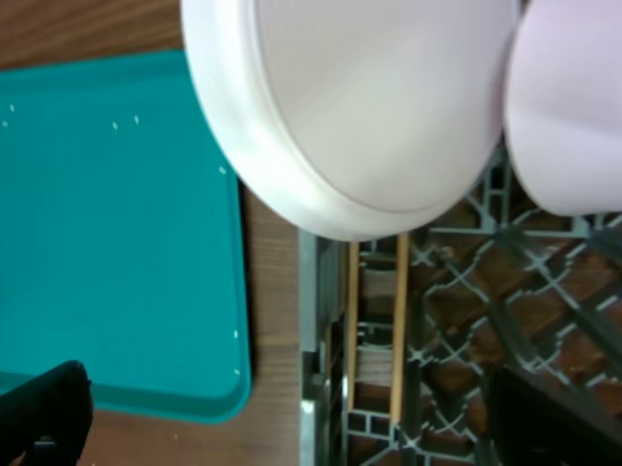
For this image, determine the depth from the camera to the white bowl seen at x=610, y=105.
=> 159 millimetres
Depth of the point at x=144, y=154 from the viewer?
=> 334 millimetres
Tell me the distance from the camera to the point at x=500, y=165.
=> 265 millimetres
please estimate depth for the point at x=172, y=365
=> 368 millimetres
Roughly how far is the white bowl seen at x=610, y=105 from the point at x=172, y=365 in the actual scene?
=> 354 millimetres
